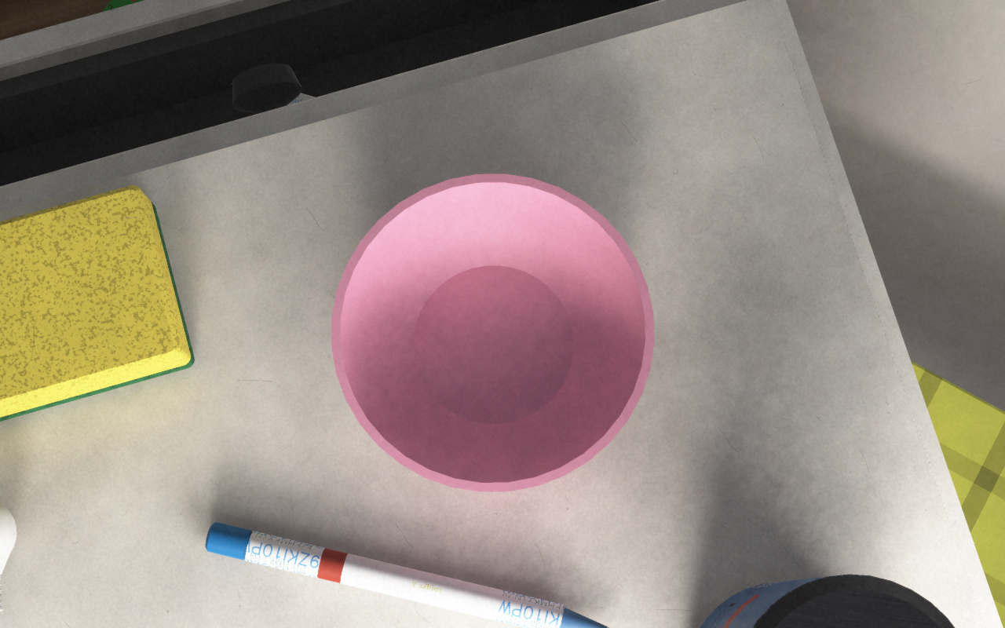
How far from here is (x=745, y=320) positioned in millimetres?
563

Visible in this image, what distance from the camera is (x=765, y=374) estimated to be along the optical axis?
56.0 centimetres

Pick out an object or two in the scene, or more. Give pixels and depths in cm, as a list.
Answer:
- bowl (492, 333): 55.9 cm

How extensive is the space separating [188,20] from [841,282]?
1.009 ft

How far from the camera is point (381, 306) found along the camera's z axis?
1.806 ft

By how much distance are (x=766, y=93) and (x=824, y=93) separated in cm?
58.6

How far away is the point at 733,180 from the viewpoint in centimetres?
57.3

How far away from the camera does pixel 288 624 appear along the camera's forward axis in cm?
54.5

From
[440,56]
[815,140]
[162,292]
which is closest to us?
[162,292]

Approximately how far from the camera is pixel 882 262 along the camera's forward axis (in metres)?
1.418

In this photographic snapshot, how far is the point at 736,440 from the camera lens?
0.556 m

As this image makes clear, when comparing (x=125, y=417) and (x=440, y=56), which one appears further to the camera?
(x=440, y=56)

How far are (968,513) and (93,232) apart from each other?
645 mm

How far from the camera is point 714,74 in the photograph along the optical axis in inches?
22.83

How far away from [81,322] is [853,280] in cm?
26.7

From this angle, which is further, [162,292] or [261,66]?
[261,66]

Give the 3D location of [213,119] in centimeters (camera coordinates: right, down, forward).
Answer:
(-13.7, -9.2, 76.0)

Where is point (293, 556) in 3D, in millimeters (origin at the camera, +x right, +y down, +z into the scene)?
(-70, 81, 539)
